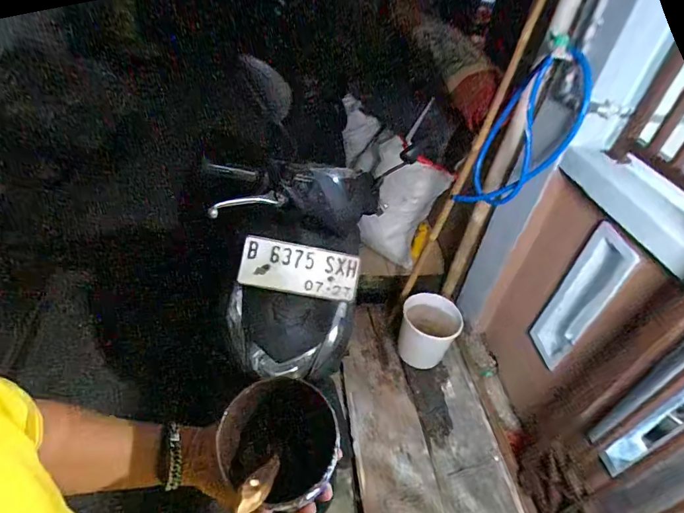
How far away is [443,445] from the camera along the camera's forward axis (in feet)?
5.082

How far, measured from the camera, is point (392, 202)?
6.793ft

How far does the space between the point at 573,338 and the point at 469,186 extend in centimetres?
74.2

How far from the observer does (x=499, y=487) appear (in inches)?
57.49

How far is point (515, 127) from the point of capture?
1.589 m

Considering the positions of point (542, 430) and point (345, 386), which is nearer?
point (542, 430)

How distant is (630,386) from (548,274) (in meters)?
0.669

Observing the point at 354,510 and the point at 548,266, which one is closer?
the point at 354,510

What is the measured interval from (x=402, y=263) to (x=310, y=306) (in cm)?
130.9

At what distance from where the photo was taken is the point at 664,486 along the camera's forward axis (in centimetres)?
98.0

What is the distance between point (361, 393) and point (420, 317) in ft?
1.421

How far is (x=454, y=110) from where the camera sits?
6.227 feet

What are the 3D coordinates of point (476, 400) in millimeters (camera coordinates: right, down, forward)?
(597, 643, 1793)

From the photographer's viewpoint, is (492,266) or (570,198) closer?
(570,198)

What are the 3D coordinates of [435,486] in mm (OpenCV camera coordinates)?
(331, 818, 1430)

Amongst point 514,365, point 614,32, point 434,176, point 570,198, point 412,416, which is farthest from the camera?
point 434,176

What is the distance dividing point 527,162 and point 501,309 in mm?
686

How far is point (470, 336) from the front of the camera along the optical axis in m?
1.885

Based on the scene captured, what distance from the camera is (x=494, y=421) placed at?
1746 mm

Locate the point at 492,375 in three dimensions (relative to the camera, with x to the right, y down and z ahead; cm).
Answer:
(68.5, 54.2, 184.1)

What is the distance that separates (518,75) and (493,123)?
0.183 metres

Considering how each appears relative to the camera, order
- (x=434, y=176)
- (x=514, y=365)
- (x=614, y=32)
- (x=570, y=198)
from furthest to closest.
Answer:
(x=434, y=176) > (x=514, y=365) > (x=570, y=198) > (x=614, y=32)

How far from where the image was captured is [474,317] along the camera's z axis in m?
1.894
